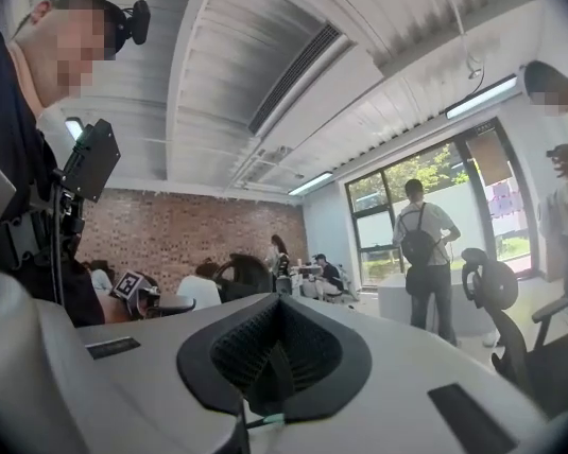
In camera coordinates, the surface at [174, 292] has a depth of 137.6 inches.
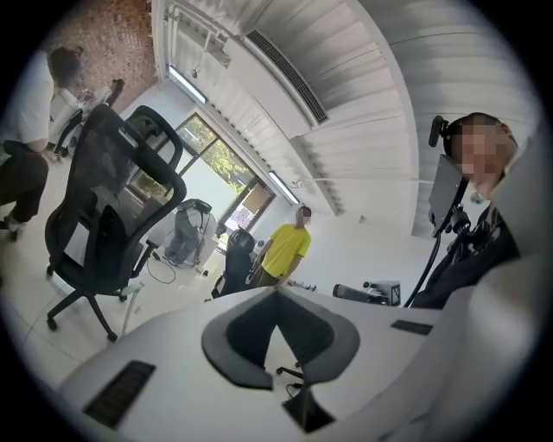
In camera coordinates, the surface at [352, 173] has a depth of 115.1 inches.
